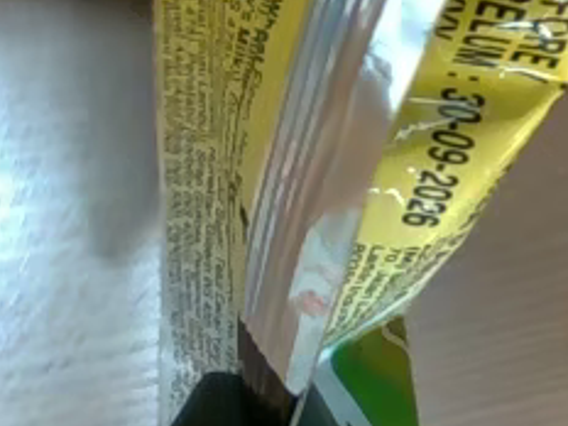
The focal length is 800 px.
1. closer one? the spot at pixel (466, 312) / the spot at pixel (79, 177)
The spot at pixel (79, 177).
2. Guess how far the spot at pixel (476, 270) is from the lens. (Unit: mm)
184 millimeters.
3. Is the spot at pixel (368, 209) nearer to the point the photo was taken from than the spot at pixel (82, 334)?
Yes.
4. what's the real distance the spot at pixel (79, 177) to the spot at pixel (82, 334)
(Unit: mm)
35 millimeters.
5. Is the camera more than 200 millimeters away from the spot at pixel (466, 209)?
No.
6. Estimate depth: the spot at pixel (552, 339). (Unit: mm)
202 millimeters.
